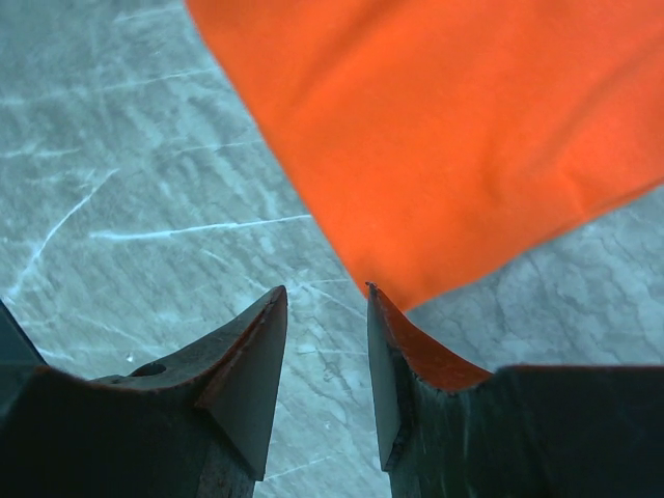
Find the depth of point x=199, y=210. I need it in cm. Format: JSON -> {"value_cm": 21.6}
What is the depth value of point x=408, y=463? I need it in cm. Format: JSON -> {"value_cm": 6.4}
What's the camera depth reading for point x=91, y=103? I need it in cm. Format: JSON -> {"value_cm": 21.3}
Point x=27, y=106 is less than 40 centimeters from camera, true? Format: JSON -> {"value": true}
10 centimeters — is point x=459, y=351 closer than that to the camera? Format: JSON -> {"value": false}
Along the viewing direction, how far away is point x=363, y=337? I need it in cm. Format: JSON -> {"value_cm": 21.3}
